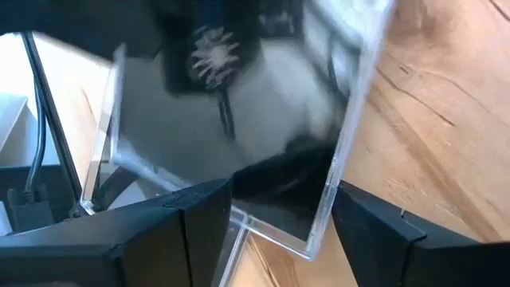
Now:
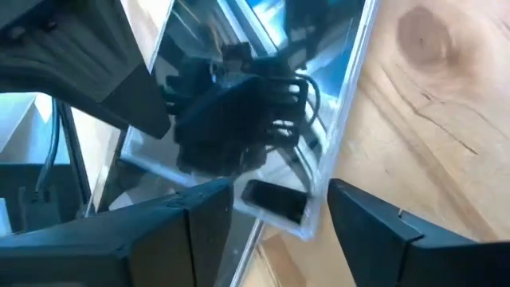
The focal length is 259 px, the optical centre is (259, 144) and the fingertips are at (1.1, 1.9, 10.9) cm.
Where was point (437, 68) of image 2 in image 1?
[413, 40]
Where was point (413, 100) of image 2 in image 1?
[392, 74]
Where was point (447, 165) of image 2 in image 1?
[426, 139]
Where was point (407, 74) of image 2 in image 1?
[385, 49]
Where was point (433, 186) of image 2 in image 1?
[413, 161]
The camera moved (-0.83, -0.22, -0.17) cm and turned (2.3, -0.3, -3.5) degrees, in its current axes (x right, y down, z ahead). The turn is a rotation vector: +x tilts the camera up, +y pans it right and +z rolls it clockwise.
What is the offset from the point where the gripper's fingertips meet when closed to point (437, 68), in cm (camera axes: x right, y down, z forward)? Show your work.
In image 1: (413, 40)
Lens distortion: small
Corrected for the turn = (413, 40) rotated by (-2.3, 0.3, 3.5) degrees = (418, 61)
Disparity in x = 418 - 437 = -19 px
Pixels from centre = 418 - 259 = 159 px
Depth = (focal length * move right - pixels from centre * move ahead) / disparity = (259 * (-0.83) - 159 * (-0.17)) / (-19) = (-214.97 - (-27.03)) / (-19) = -187.94 / (-19) = 9.9 cm
Right of the camera = (x - centre x) * depth / focal length = (437 - 259) * 9.9 / 259 = 6.8 cm
Down from the camera = (y - centre y) * depth / focal length = (68 - 144) * 9.9 / 259 = -2.9 cm
Offset = (right, down, depth) - fingertips = (6.8, -2.9, 9.9) - (1.1, 1.9, 10.9) = (5.7, -4.8, -1.0) cm
Is that point where the fingertips would close? no
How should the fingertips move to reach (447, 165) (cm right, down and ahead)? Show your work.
In image 1: (426, 139)
Lens distortion: small
Corrected for the turn = (426, 139) rotated by (-2.3, 0.3, 3.5) degrees = (428, 160)
Disparity in x = 428 - 447 = -19 px
Pixels from centre = 428 - 259 = 169 px
Depth = (focal length * move right - pixels from centre * move ahead) / disparity = (259 * (-0.83) - 169 * (-0.17)) / (-19) = (-214.97 - (-28.73)) / (-19) = -186.24 / (-19) = 9.8 cm
Right of the camera = (x - centre x) * depth / focal length = (447 - 259) * 9.8 / 259 = 7.1 cm
Down from the camera = (y - centre y) * depth / focal length = (165 - 144) * 9.8 / 259 = 0.8 cm
Offset = (right, down, depth) - fingertips = (7.1, 0.8, 9.8) - (1.1, 1.9, 10.9) = (6.0, -1.1, -1.1) cm
Is that point where the fingertips would close? no
